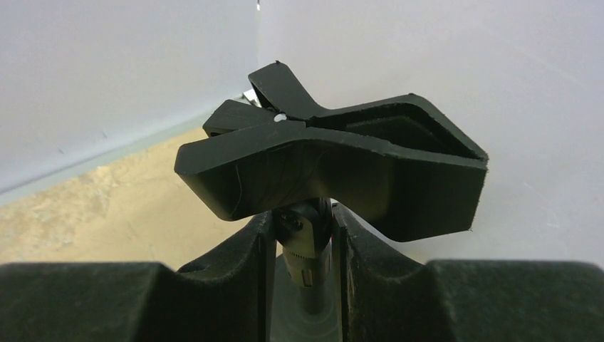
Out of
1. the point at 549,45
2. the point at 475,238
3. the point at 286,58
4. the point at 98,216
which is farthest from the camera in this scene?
the point at 286,58

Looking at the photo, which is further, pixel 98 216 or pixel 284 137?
pixel 98 216

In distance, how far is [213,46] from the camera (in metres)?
0.40

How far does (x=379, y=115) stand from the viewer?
0.327 feet

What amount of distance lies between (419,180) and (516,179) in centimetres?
19.6

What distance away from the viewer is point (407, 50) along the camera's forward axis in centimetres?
25.8

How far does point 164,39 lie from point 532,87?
0.36 metres

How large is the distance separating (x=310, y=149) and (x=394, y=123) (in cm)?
3.1

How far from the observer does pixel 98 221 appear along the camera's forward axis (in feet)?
1.09

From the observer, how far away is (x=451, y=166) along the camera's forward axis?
79mm

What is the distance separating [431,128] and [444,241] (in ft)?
0.85

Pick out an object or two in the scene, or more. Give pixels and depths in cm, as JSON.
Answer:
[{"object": "black clip stand", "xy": [335, 160], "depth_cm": 8.7}]

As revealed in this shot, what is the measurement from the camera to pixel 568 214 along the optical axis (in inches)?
8.36

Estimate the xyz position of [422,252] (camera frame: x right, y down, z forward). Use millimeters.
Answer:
(129, 86, 349)

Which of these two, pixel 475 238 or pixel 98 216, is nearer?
pixel 475 238

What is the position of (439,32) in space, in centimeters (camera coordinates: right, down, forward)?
(9.9, -10.8, 23.0)

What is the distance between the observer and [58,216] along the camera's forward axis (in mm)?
328

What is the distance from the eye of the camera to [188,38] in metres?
0.37
